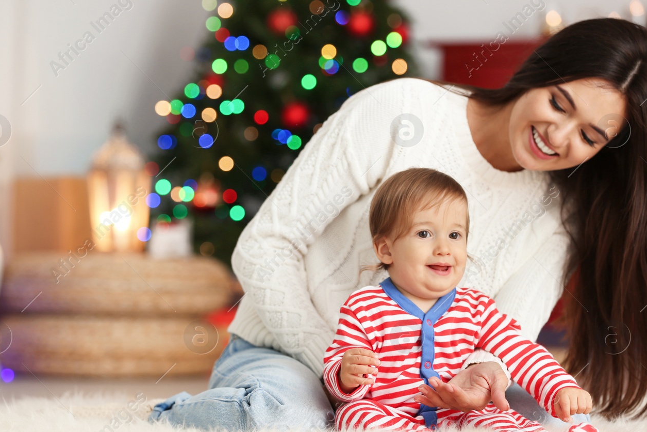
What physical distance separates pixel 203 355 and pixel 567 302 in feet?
4.78

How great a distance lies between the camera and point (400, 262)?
3.39ft

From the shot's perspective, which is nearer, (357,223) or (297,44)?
(357,223)

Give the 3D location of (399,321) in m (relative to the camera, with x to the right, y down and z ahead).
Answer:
(0.11, 0.15, 1.03)

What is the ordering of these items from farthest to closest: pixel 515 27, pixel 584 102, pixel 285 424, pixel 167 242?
1. pixel 515 27
2. pixel 167 242
3. pixel 584 102
4. pixel 285 424

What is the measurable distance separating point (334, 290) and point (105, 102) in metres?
2.40

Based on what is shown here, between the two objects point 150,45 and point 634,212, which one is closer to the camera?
point 634,212

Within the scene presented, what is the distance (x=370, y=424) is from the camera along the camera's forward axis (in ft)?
3.14

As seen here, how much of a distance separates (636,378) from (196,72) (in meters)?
2.14

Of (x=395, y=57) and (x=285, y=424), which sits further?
(x=395, y=57)

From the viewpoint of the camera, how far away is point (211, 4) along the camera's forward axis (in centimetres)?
285

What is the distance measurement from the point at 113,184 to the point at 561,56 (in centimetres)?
199

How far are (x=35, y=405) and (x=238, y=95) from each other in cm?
175

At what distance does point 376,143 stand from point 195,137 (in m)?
1.72

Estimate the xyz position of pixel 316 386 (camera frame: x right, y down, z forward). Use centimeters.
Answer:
(-1, 26, 111)

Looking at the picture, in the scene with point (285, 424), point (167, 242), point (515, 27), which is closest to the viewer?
point (285, 424)

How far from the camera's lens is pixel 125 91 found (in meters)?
3.38

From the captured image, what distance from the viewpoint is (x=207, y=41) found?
2.85m

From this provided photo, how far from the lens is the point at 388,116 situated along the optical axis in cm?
126

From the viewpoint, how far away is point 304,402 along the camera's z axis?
1019 mm

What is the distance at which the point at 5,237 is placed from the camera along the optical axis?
2.80 meters

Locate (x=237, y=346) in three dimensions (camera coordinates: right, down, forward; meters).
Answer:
(-0.15, 0.23, 1.29)

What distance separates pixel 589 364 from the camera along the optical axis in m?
1.33
